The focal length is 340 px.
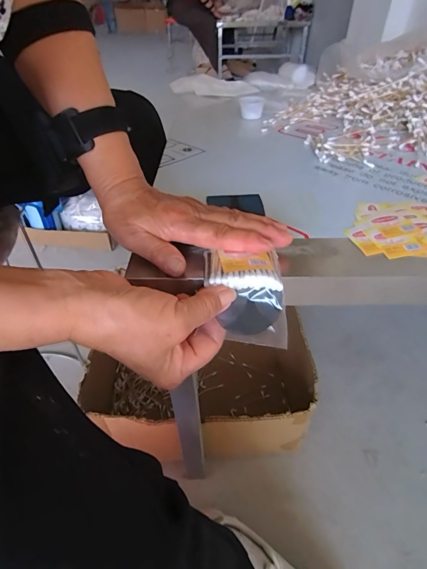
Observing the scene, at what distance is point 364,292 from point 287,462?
449 mm

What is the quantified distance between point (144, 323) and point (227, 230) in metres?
0.113

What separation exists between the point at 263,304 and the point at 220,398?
0.473m

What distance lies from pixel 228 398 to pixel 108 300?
538 millimetres

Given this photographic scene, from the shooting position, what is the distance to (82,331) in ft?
0.639

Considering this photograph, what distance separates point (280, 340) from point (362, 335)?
64.3 centimetres

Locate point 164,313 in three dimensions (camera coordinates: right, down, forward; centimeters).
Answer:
(-3.0, 1.7, 20.4)

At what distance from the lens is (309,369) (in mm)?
560

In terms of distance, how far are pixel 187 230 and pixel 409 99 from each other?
0.473 m

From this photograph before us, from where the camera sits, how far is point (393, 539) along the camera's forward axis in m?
0.525

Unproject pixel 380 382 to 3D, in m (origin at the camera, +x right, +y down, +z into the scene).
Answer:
(0.358, 0.210, 0.721)

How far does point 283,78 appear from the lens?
0.744 metres

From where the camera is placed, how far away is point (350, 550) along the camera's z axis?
20.22 inches

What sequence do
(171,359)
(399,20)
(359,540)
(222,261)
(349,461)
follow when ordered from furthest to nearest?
(399,20) > (349,461) > (359,540) > (222,261) > (171,359)

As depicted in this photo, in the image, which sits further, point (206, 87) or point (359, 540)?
point (206, 87)

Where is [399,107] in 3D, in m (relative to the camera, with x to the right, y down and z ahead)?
(0.288, -0.273, 0.520)

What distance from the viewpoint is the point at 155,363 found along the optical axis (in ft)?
0.695

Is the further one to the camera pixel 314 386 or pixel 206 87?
pixel 206 87

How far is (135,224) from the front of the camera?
0.278 meters

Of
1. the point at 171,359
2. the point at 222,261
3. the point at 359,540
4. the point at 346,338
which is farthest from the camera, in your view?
the point at 346,338

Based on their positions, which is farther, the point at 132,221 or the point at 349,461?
the point at 349,461

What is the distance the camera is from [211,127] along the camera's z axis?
72.2 cm

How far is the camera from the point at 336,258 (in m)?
0.290
